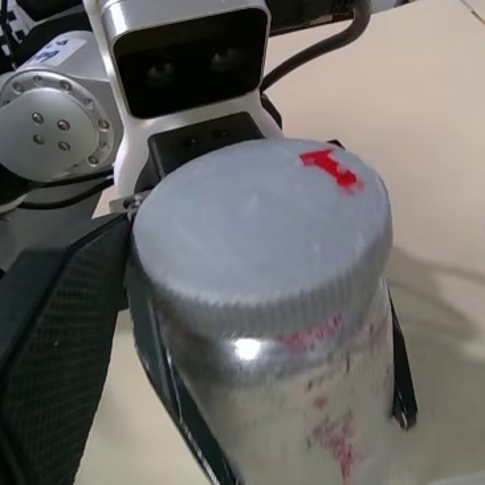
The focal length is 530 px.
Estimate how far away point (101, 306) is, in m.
0.08
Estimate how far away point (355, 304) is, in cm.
8.5
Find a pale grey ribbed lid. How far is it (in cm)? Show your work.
Pixel: (260, 241)
Edge pixels: (150, 276), (387, 197)
Size in pixels = √((387 − 150)² + (276 − 197)²) = 250 px
True size ≈ 4.4 cm
Distance = focal length × true size / size in pixels = 530 × 4.4 / 250 = 9.3 cm
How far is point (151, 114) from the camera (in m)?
0.15
